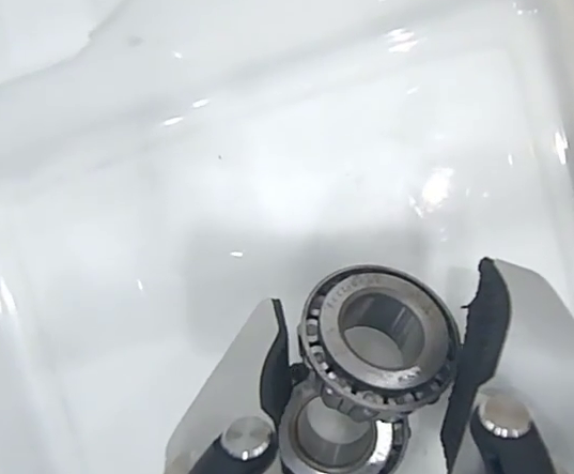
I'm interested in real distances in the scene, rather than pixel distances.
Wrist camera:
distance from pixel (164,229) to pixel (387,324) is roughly 0.069 m
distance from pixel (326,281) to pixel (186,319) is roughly 0.049 m
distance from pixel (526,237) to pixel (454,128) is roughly 0.033 m
